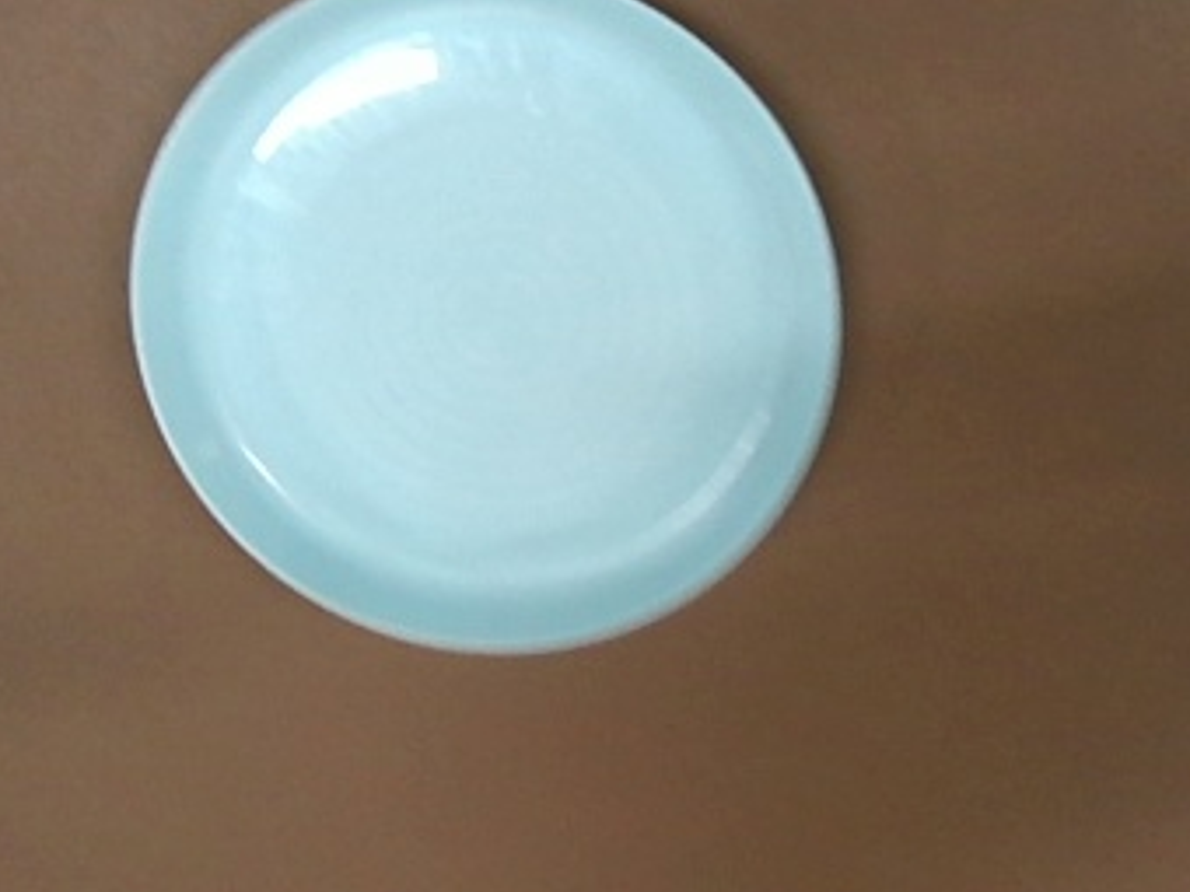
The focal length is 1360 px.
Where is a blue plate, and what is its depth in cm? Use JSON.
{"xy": [488, 309], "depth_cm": 37.3}
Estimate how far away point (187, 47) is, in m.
0.349
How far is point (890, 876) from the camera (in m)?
0.452
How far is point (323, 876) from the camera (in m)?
0.435
